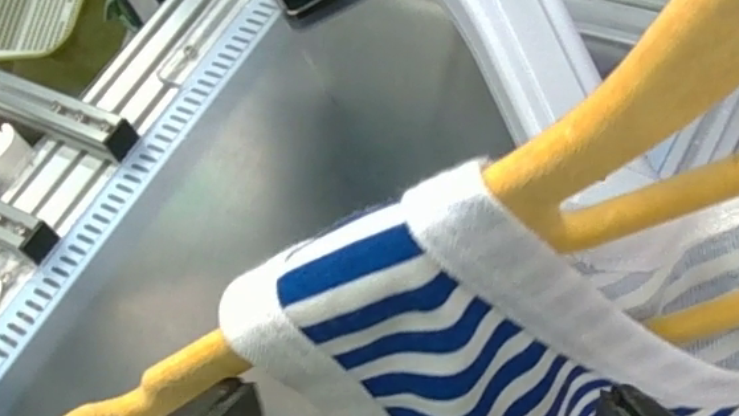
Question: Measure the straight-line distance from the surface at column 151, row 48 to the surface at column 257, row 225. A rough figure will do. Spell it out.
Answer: twenty-five centimetres

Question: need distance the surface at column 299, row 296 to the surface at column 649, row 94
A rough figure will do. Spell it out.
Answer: six centimetres

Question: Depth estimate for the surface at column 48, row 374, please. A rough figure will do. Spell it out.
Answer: sixty-five centimetres

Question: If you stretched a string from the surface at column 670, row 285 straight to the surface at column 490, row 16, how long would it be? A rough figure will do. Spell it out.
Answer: thirty-one centimetres

